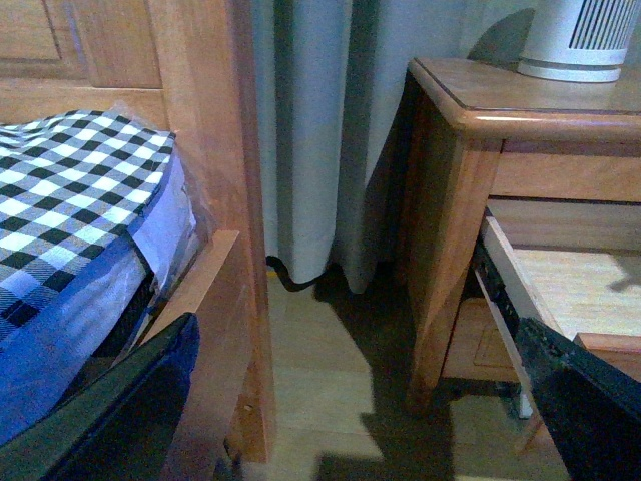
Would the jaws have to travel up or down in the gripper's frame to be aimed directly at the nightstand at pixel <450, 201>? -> The gripper should go down.
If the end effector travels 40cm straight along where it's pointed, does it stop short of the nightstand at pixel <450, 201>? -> No.
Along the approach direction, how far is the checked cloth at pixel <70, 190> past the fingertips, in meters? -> 0.150m more.
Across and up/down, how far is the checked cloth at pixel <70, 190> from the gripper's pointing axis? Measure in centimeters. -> You'd move 16.1cm left and 2.3cm down.
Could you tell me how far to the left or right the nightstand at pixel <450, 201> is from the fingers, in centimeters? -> Approximately 13.6cm right.
